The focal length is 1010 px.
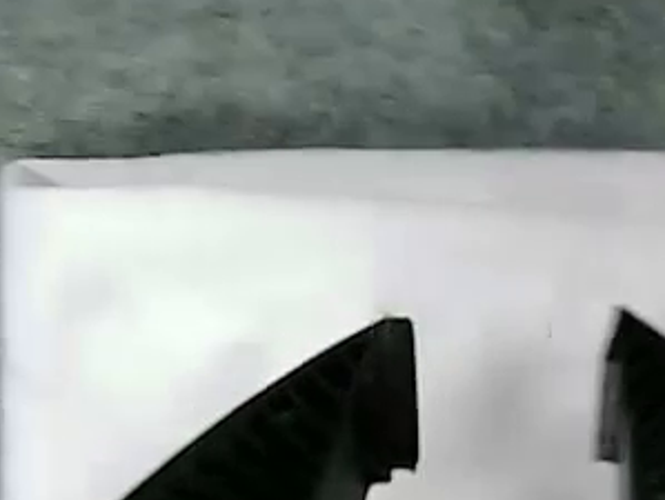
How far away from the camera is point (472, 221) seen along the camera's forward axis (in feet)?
0.576

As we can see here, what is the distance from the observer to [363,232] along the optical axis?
17.7 cm

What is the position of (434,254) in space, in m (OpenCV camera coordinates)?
(0.018, 0.001, 0.177)

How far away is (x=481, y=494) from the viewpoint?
0.651ft

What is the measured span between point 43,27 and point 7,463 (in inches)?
3.20

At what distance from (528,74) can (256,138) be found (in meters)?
0.053

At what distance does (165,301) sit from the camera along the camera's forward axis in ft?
0.612

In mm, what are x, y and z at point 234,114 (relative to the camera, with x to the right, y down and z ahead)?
(-18, -25, 190)

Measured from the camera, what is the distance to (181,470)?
0.104 meters

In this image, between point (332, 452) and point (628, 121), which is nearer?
point (332, 452)

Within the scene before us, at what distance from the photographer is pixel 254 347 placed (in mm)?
184

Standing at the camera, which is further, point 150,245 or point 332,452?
point 150,245

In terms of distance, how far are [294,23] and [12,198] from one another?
5.9cm

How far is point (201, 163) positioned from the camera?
0.186 m

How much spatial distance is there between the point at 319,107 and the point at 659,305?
0.073 metres

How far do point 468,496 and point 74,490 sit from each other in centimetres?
7.4

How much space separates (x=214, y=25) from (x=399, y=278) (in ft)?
0.188

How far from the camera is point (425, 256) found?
0.177 m

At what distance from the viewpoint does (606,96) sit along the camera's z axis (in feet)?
0.623

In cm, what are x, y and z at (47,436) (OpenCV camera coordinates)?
(-5.2, 3.4, 19.7)

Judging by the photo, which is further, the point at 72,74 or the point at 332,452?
the point at 72,74
